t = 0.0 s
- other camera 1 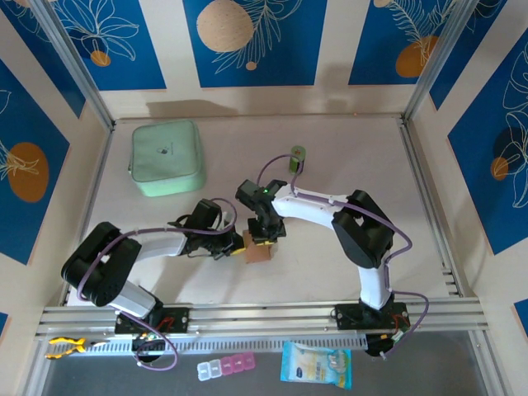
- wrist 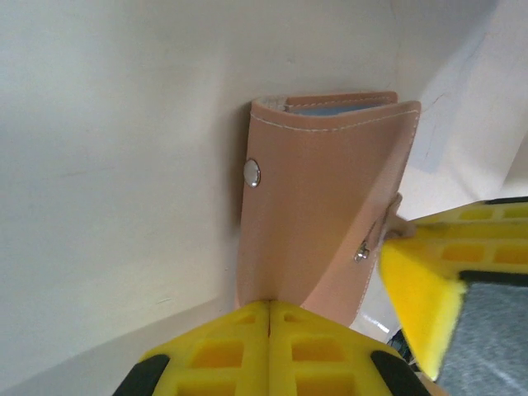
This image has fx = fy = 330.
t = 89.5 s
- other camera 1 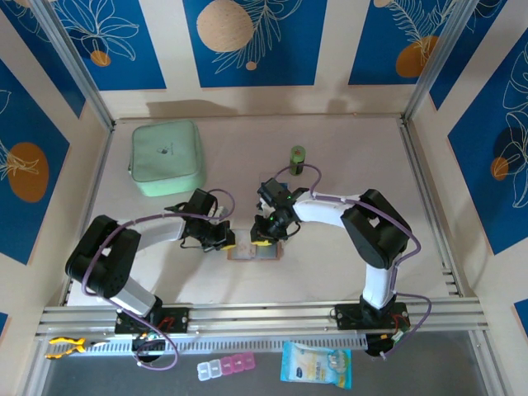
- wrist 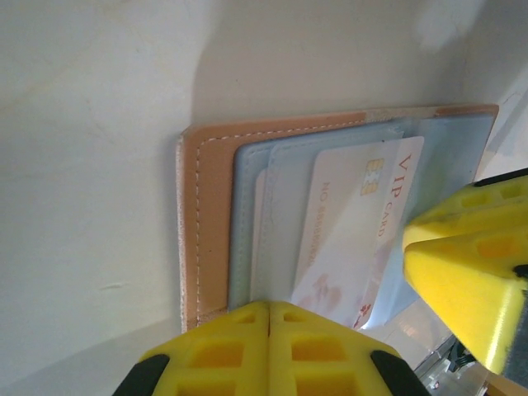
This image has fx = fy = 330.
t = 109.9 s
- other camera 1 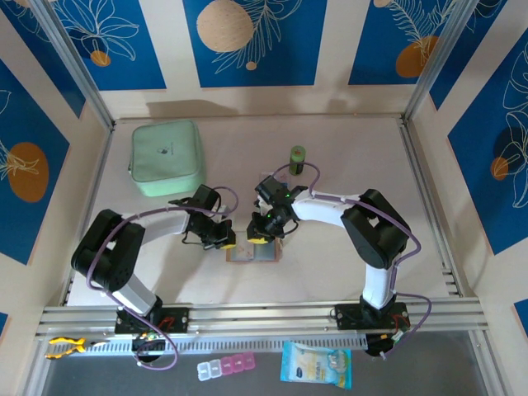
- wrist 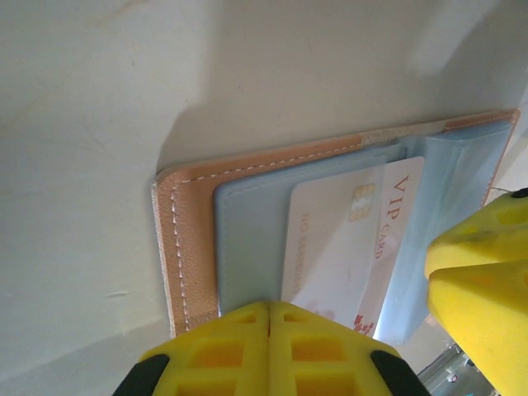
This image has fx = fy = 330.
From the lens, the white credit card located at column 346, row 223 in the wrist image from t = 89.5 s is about 105 millimetres away.
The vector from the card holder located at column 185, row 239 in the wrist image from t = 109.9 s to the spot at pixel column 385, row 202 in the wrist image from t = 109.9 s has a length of 67 millimetres.
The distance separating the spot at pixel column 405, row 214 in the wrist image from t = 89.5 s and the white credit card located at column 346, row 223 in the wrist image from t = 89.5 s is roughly 37 millimetres.
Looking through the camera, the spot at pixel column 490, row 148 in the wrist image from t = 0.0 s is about 332 millimetres away.
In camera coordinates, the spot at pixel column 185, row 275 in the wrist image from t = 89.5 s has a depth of 77 millimetres.
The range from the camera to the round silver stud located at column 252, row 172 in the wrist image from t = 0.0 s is 77 millimetres.
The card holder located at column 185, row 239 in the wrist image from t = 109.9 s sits 72 millimetres from the camera.
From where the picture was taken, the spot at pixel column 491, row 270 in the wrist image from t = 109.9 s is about 86 millimetres away.
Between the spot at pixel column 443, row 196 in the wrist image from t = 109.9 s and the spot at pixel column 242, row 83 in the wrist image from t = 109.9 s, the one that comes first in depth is the spot at pixel column 242, row 83 in the wrist image from t = 109.9 s.
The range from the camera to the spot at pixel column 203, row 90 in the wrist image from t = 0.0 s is 68 millimetres.
